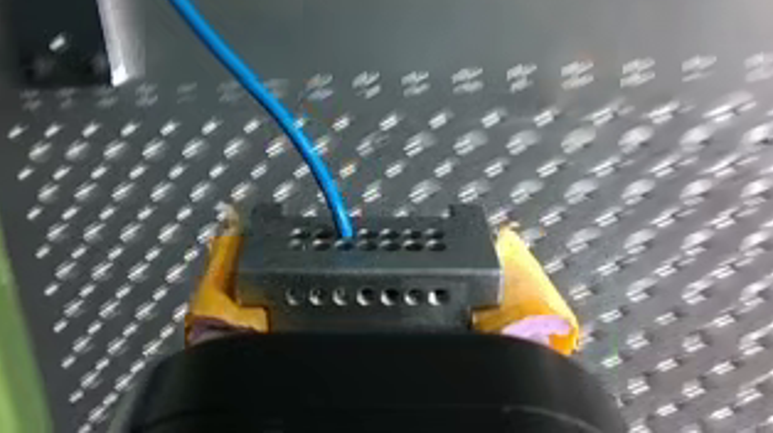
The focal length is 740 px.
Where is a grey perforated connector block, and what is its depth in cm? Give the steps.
Pixel: (400, 279)
Opposite edges: (240, 267), (498, 270)
Span in pixels = √((498 − 240)² + (270 − 267)²) = 258 px
Real span ≈ 3.9 cm
Distance = focal length × real span ÷ span in pixels = 740 × 3.9 ÷ 258 = 11.2 cm
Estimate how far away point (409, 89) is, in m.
0.29
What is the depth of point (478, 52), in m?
0.28
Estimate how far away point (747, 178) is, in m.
0.26
